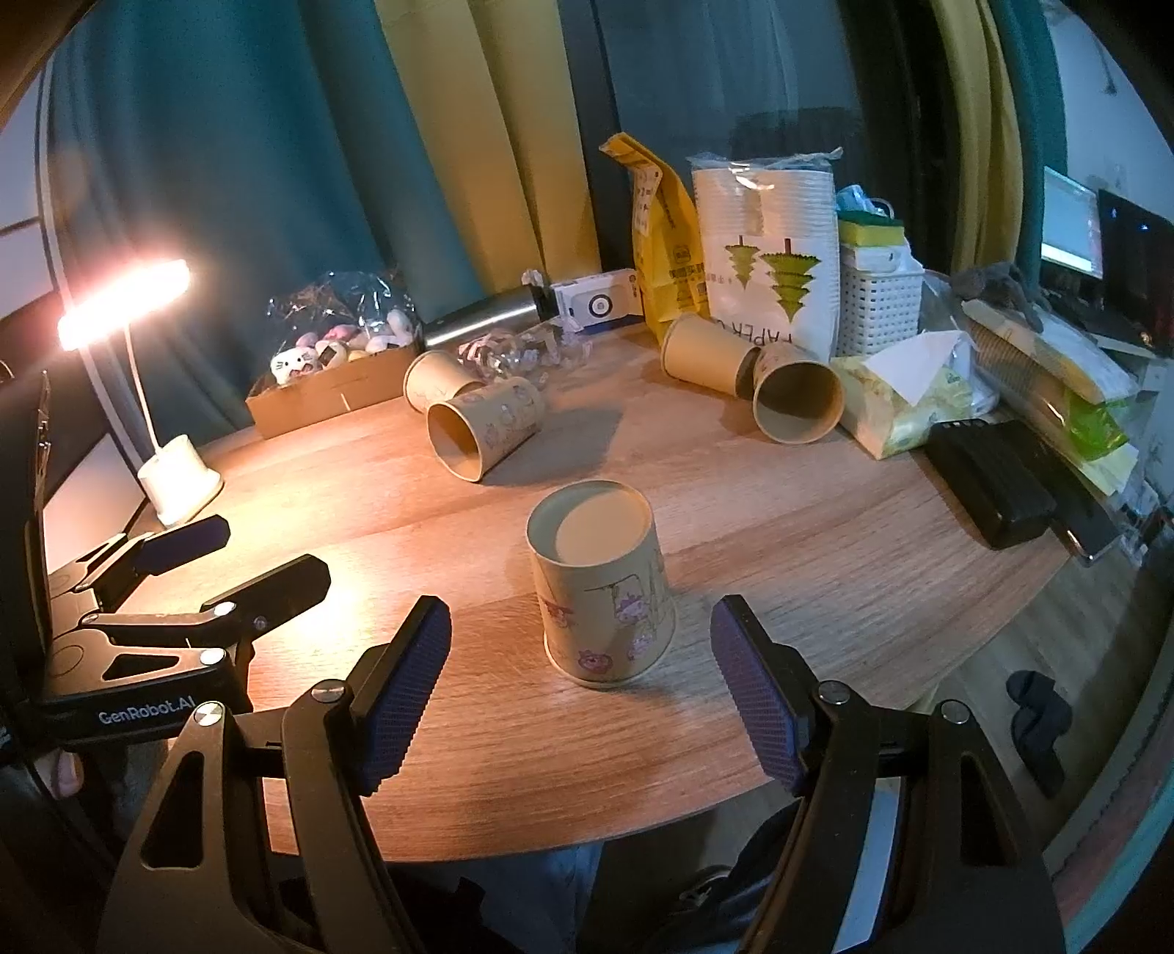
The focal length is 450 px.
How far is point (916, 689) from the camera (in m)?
0.163
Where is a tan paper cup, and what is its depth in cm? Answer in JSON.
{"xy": [605, 601], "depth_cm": 17.8}
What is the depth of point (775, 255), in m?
0.333
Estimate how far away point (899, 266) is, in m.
0.312
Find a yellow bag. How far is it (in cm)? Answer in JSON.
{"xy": [666, 236], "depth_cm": 44.4}
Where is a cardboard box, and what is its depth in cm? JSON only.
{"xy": [365, 382], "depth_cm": 52.2}
